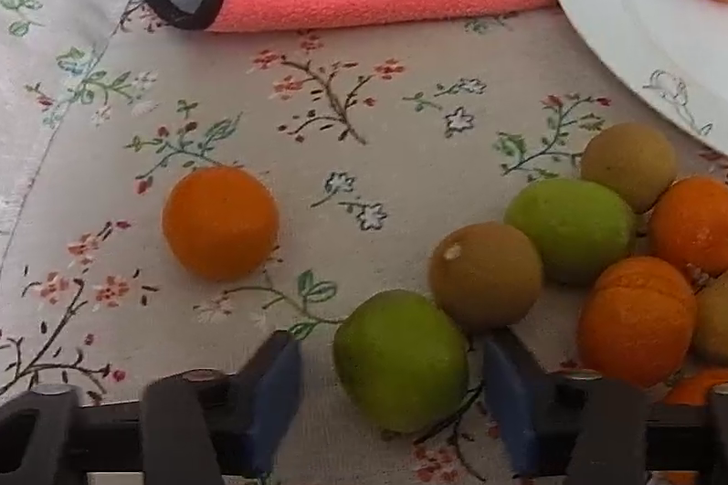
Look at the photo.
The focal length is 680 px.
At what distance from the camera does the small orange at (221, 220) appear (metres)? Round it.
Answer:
About 0.18 metres.
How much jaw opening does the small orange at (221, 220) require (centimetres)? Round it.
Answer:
About 3 centimetres.
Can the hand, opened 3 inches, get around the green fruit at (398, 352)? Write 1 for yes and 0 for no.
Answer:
1
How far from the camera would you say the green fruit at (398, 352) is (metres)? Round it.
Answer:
About 0.15 metres.
